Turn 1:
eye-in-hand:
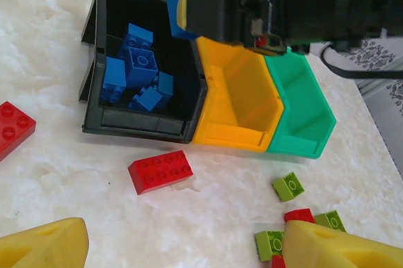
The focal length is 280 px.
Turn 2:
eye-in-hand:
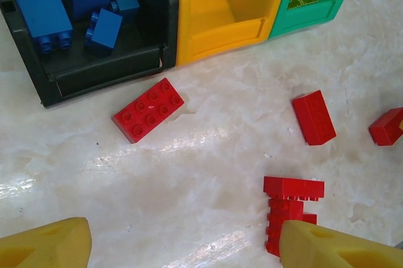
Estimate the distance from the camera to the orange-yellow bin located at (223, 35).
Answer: Approximately 26.9 centimeters.
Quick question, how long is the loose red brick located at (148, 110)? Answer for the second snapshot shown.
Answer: About 6.5 centimeters, I think.
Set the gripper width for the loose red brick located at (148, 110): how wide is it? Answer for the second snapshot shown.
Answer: My estimate is 3.2 centimeters.
